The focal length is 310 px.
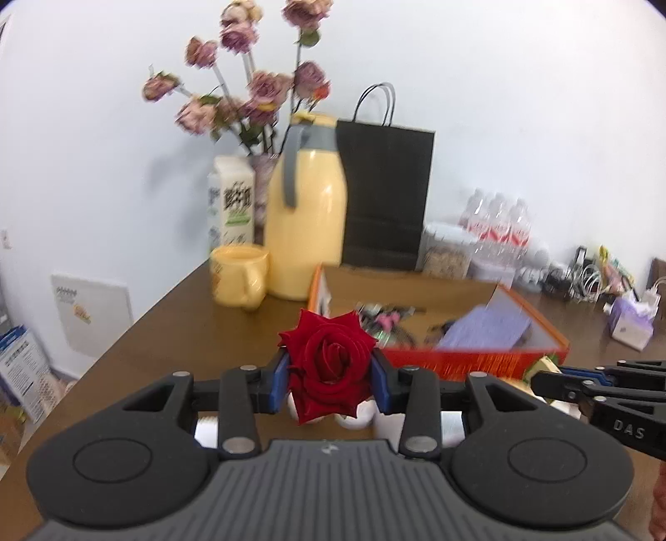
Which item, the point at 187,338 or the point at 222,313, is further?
the point at 222,313

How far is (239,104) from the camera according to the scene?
55.0 centimetres

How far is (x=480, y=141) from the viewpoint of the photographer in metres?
0.651

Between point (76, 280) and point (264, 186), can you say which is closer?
point (264, 186)

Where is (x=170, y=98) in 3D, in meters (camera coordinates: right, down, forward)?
(-0.424, -0.476, 0.636)

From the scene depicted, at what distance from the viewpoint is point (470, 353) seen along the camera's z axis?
0.955 feet

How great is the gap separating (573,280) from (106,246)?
139.8 cm

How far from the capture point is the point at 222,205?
544 mm

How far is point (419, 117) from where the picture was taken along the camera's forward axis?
0.643 m

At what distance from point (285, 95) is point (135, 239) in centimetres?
61.0

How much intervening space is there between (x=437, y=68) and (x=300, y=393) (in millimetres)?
771

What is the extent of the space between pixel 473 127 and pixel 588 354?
0.573m

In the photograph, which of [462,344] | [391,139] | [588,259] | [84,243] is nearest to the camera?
[462,344]

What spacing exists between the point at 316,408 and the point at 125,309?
98.2 centimetres

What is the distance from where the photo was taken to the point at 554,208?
0.692m

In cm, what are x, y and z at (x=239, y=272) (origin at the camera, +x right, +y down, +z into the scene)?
(-13.9, -0.9, 45.9)

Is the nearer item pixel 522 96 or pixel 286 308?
pixel 286 308

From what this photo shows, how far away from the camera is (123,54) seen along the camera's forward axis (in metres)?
0.576

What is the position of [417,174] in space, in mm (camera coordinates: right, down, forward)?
(173, -208, 583)

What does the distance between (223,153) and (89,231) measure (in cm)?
54.2

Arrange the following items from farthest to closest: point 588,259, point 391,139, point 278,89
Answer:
point 588,259 > point 391,139 > point 278,89

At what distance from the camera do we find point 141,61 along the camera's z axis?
590 millimetres

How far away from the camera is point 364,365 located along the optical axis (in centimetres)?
13.5
